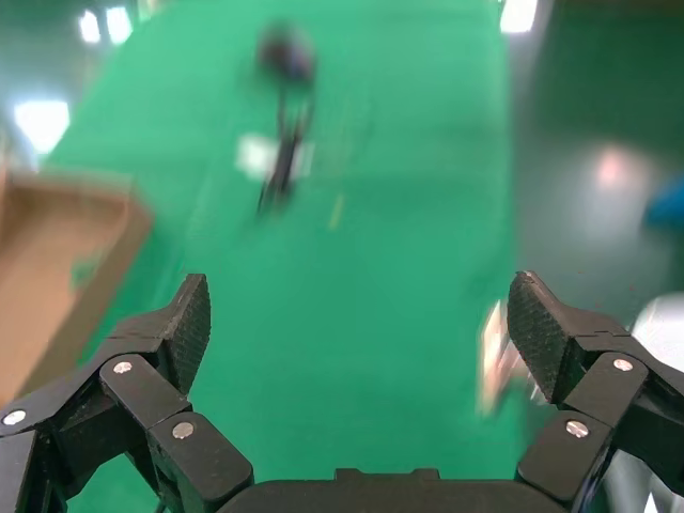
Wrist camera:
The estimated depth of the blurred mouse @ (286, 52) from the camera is 62.8 cm.
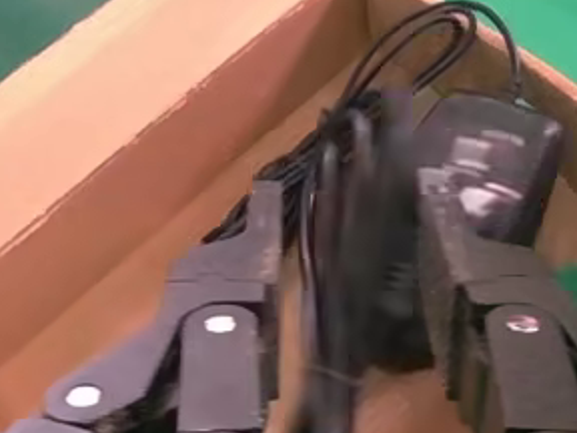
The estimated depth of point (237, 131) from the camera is 36.9 cm.
